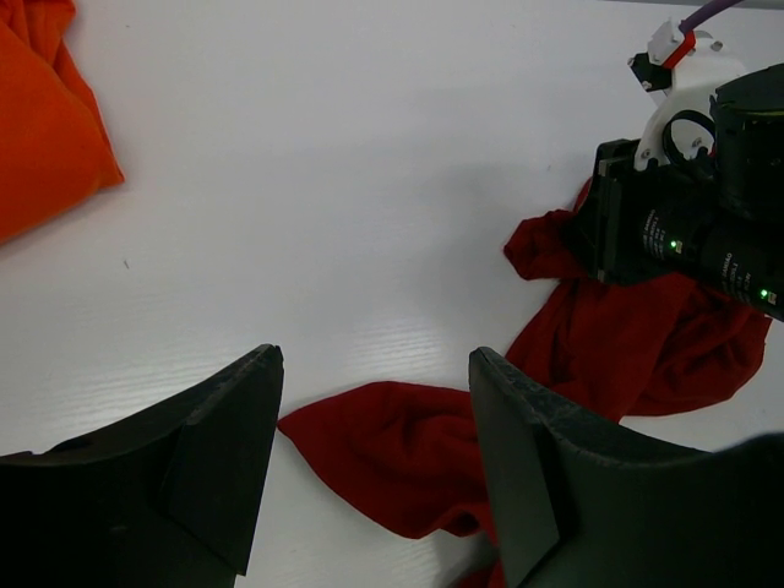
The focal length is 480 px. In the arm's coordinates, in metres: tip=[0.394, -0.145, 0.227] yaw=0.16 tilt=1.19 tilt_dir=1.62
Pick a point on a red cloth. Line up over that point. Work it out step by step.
Red cloth: at (665, 346)
Spot straight below the gripper: (313, 402)
Offset right in the picture ≈ 0.298 m
Offset up in the picture ≈ 0.049 m
Picture right, in the arm's axes = (cos(yaw), sin(yaw)) = (cos(0.16), sin(0.16)) = (0.987, 0.159)
Picture up, in the arm's axes = (-sin(yaw), cos(yaw)) = (-0.159, 0.987)
Move = offset right · picture right + offset up · picture up = 0.298 · (0.987, 0.159) + 0.049 · (-0.159, 0.987) = (0.286, 0.096) m
Target = tip + move = (0.394, -0.145) + (0.286, 0.096) = (0.680, -0.049) m
Distance to move = √(0.286² + 0.096²) = 0.302 m
Lined up before the move (within 0.02 m)? 0.302 ≥ 0.02, so no
